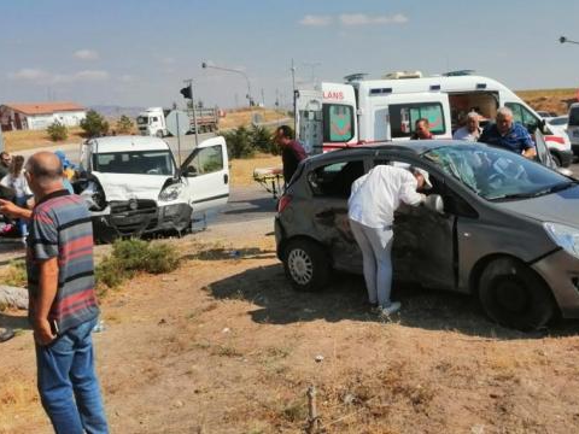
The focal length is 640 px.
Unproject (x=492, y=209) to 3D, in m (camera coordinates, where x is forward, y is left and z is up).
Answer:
(5.06, -1.64, 0.06)

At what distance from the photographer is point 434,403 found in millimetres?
3933

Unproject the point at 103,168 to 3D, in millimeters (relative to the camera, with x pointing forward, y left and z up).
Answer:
(12116, 3467, 912)

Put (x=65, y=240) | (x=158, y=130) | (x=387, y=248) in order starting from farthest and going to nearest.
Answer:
(x=158, y=130), (x=387, y=248), (x=65, y=240)

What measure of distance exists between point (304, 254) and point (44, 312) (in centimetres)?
351

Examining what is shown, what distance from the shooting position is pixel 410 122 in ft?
44.0

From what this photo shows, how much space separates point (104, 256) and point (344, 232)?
4.29m

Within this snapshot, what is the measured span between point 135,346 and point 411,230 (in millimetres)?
2768

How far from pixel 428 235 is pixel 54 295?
127 inches

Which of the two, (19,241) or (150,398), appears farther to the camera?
(19,241)

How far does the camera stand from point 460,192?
17.4 ft

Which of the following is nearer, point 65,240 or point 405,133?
point 65,240

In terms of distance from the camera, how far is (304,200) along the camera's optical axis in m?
6.60

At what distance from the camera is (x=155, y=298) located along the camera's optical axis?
7602mm

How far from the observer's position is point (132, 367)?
18.1 ft

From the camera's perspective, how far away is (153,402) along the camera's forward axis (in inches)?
186

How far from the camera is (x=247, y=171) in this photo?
23674 mm

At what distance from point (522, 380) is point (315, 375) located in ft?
4.73

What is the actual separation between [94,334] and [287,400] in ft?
9.58

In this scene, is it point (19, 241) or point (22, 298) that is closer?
point (22, 298)

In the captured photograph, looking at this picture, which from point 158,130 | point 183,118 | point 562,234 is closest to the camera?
point 562,234

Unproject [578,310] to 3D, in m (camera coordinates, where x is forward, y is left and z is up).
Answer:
(4.61, -2.14, -0.69)

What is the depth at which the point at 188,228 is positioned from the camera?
41.6ft
